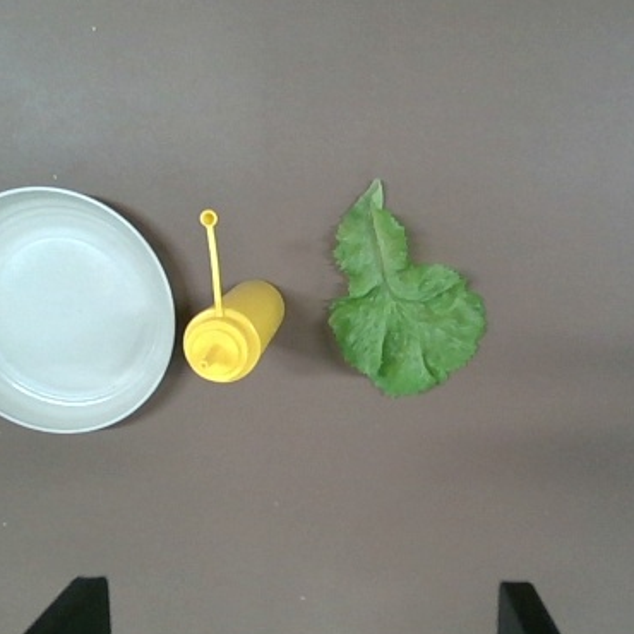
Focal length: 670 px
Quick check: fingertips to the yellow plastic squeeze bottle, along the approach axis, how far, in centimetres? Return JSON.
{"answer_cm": 23.9}
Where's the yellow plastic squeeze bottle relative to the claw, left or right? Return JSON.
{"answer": "left"}
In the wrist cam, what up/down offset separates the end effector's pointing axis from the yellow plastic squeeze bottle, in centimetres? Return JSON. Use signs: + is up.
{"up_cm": 4.2}
